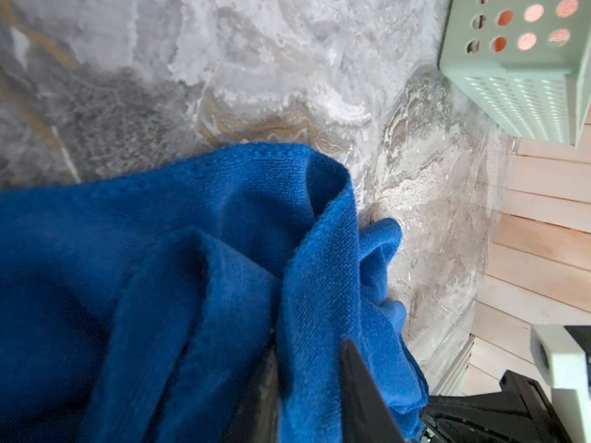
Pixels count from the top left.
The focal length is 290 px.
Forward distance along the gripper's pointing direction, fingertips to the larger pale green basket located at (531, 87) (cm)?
The larger pale green basket located at (531, 87) is 14.4 cm ahead.
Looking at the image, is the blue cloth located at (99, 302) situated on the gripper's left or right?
The answer is left.
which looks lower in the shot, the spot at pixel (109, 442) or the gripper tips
In the shot, the spot at pixel (109, 442) appears lower than the gripper tips.
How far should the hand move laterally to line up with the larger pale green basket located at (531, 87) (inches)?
Approximately 6.1 in to the right.
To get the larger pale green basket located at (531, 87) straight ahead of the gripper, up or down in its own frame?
In the gripper frame, the vertical direction toward the larger pale green basket located at (531, 87) is up.
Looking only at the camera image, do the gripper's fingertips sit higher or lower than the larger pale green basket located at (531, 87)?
The gripper's fingertips are lower in the camera image.
